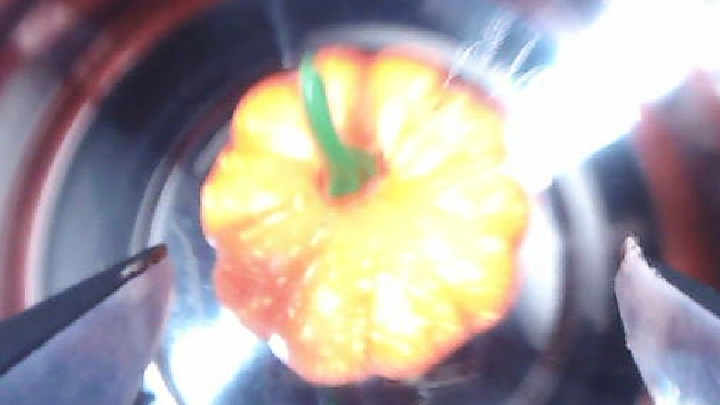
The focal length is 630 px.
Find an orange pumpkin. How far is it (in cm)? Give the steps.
Position in the image: (367, 260)
Opposite edges: (202, 216), (527, 216)
Span in pixels = 527 - 202 = 325 px
Real span ≈ 7.1 cm
Depth = focal length * real span / span in pixels = 630 * 7.1 / 325 = 13.8 cm
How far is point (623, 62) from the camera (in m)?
0.173
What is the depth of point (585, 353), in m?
0.194
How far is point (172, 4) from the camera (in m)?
0.185
